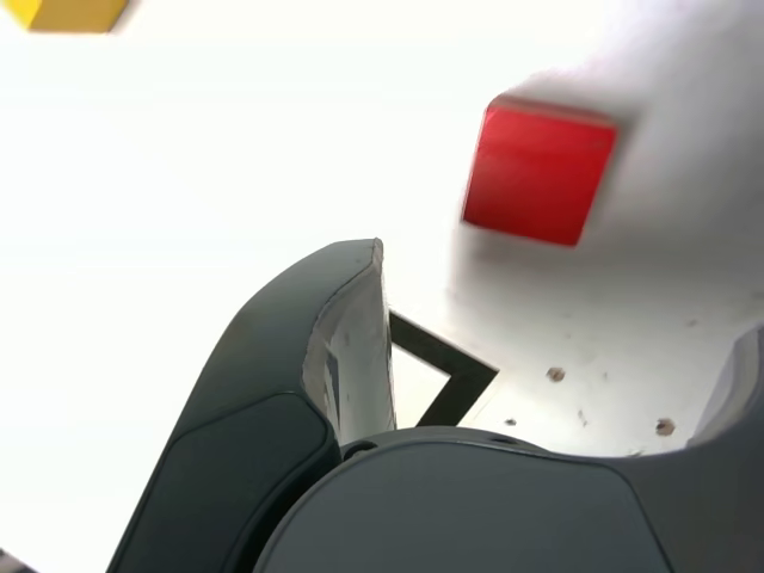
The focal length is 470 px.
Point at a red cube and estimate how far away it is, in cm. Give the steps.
Pixel: (540, 171)
Edges: (473, 155), (599, 183)
Apparent size = √((599 − 473)² + (183 − 155)²) = 129 px
Actual size ≈ 4.1 cm
Depth = focal length × actual size / apparent size = 470 × 4.1 / 129 = 14.9 cm
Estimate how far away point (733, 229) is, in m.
0.17
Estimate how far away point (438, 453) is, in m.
0.06
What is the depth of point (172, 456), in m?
0.07
